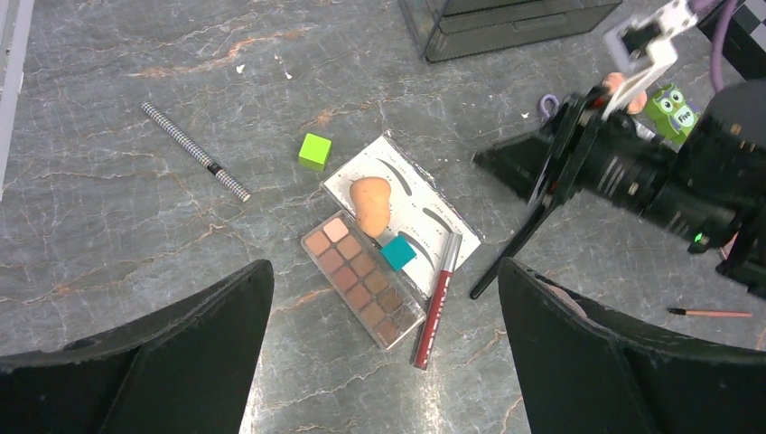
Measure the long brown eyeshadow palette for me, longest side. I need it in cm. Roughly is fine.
13
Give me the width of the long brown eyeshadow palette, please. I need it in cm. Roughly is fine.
5
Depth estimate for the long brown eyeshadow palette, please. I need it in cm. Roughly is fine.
37
